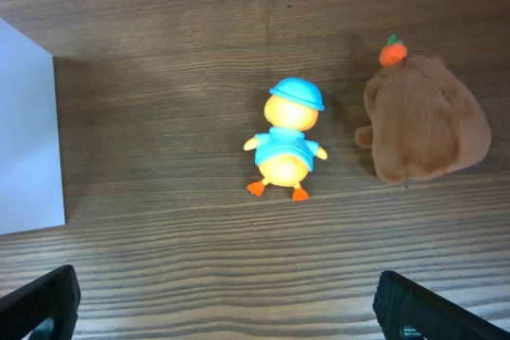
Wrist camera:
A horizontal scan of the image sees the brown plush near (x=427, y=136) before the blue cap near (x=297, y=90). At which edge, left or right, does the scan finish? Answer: left
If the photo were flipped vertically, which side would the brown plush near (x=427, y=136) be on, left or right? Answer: right
